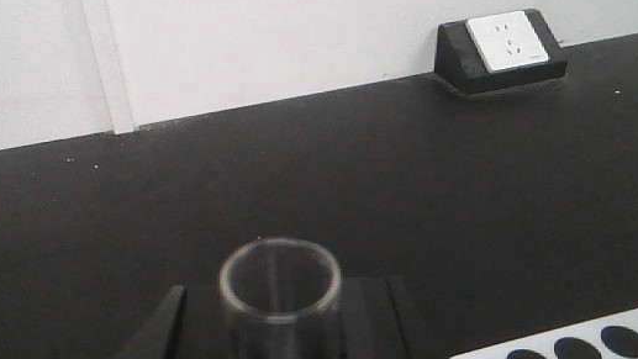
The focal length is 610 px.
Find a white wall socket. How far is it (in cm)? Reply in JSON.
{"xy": [507, 41], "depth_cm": 80.3}
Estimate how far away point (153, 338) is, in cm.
9.6
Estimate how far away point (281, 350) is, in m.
0.087
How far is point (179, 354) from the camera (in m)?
0.096
